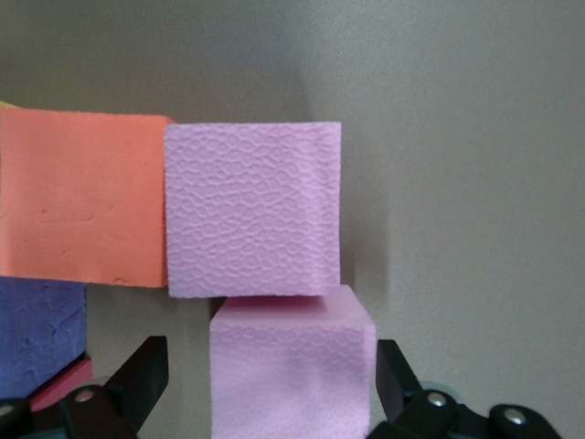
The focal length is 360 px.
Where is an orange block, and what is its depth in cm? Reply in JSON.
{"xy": [82, 174], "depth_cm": 12.0}
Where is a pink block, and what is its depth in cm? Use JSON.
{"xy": [78, 372], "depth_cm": 17.7}
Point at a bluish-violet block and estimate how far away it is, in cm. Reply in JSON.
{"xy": [41, 311], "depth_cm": 15.4}
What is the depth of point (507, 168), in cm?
18.0
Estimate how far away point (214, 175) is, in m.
0.117
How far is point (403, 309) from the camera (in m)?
0.185
